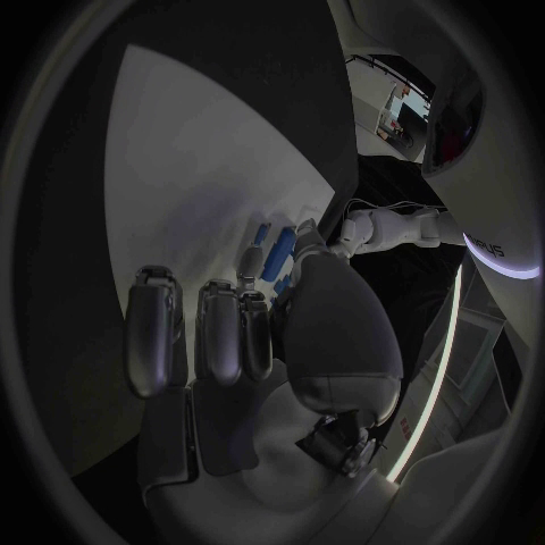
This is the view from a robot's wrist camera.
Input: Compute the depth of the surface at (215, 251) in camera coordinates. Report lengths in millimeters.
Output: Roughly 129 mm.
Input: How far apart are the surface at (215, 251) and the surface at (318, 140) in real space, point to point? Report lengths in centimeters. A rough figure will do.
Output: 16 cm
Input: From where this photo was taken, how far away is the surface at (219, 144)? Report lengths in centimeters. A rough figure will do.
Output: 8 cm or so.
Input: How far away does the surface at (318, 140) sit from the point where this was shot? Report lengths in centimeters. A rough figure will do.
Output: I'd estimate 15 cm.
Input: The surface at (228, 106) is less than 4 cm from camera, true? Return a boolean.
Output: False
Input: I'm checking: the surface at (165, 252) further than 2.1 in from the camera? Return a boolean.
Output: True
